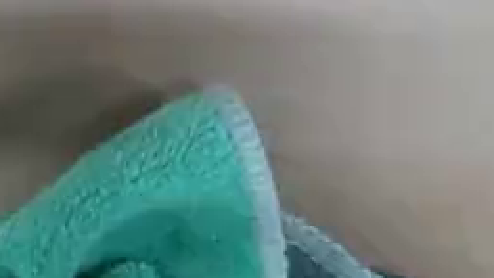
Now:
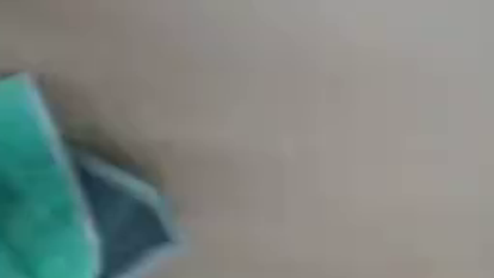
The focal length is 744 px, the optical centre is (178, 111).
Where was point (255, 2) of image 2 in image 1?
out of view
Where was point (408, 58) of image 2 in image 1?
out of view
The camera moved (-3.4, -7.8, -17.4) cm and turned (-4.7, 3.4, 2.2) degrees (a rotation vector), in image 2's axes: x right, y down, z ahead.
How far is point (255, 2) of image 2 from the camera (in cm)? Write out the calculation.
In image 1: out of view, so can't triangulate
Estimated depth: about 29.8 cm
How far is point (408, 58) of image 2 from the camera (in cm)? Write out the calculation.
In image 1: out of view, so can't triangulate
Estimated depth: about 31.4 cm
